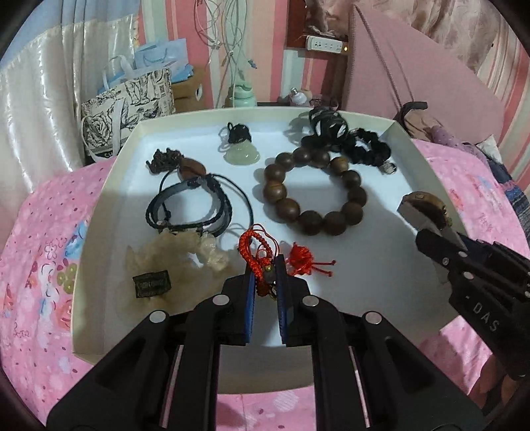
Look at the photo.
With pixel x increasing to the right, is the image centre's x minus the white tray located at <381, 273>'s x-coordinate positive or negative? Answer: Negative
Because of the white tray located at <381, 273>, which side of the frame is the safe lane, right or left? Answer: Left
